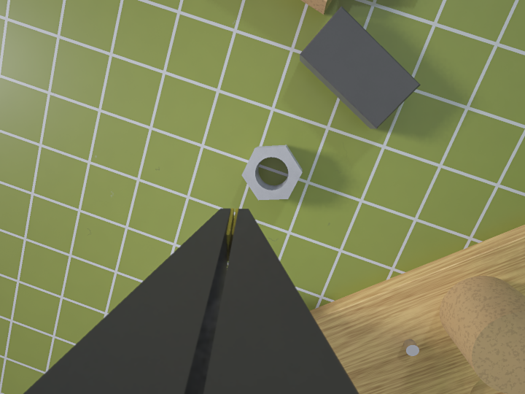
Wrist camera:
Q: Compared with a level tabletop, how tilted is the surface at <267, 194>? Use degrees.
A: 1 deg
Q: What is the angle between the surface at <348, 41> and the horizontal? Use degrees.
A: 0 deg
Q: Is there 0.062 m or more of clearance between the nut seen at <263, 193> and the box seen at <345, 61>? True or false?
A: false
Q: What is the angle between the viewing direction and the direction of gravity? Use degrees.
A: 13 deg
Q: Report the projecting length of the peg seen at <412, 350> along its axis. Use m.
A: 0.006 m
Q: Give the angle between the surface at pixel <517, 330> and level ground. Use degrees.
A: 0 deg
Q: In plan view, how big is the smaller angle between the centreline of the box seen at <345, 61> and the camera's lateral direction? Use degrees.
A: 43 deg
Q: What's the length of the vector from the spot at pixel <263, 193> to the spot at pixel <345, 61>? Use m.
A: 0.088 m
